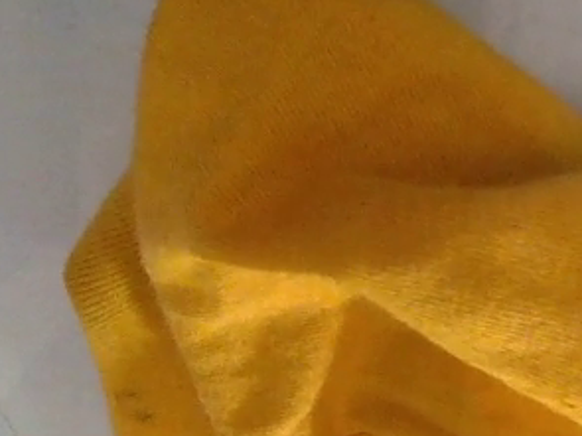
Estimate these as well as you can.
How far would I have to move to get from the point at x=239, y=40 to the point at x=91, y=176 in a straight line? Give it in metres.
0.043 m
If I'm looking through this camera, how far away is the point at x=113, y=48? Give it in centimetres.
11.2 cm
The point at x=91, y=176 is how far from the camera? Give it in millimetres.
118 mm
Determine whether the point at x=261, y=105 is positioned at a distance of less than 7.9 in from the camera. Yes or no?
Yes
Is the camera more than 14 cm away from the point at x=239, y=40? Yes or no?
No
